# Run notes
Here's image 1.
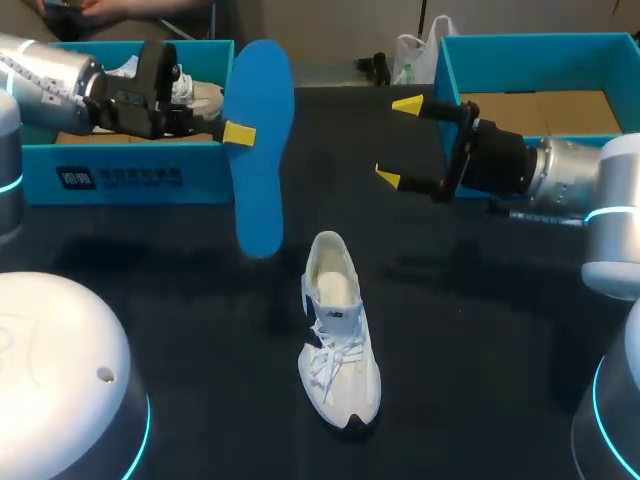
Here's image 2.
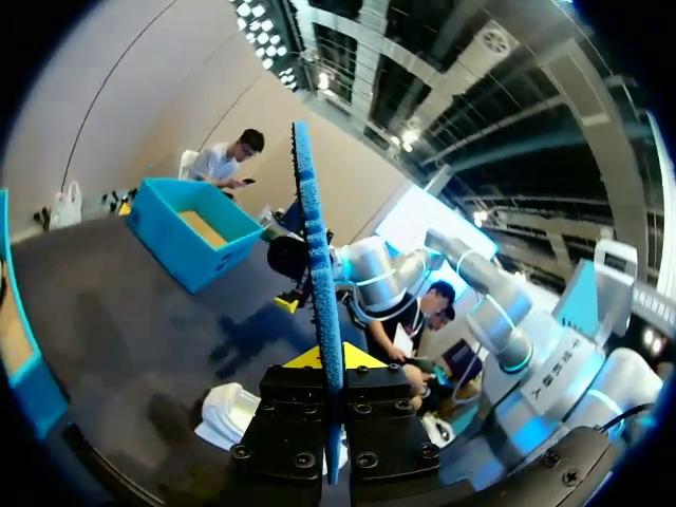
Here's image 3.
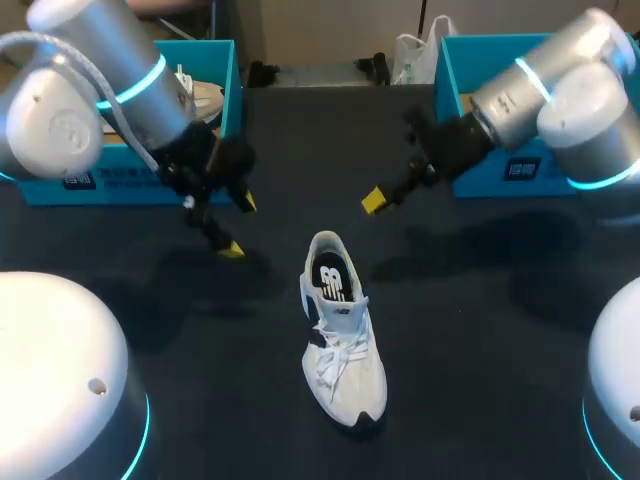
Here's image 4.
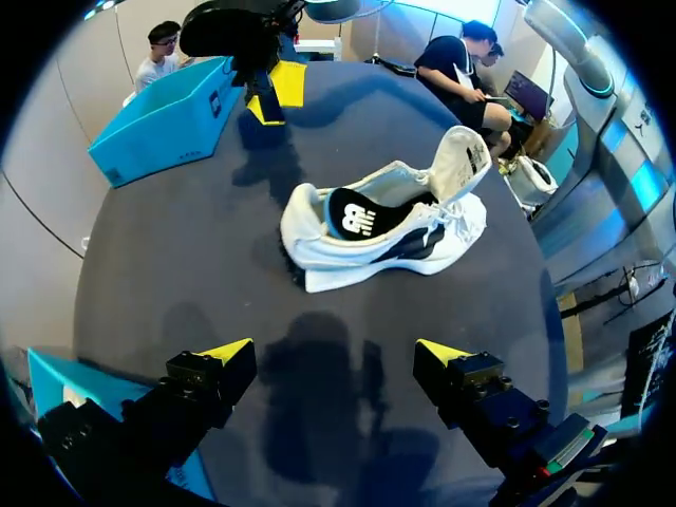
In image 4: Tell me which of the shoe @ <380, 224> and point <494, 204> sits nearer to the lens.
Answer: The shoe @ <380, 224>.
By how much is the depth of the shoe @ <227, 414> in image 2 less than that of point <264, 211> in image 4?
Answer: 9 centimetres.
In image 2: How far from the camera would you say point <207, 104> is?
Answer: 149 centimetres.
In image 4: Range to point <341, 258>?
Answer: 21 centimetres.
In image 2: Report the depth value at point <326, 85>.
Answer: 529 centimetres.
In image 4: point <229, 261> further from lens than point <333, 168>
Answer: Nope.
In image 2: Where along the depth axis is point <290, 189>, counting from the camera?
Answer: 253 centimetres.
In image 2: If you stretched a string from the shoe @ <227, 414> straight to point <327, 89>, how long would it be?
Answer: 756 centimetres.
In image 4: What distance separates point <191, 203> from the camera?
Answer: 30 centimetres.
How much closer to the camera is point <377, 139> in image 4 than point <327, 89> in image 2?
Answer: 506 centimetres.
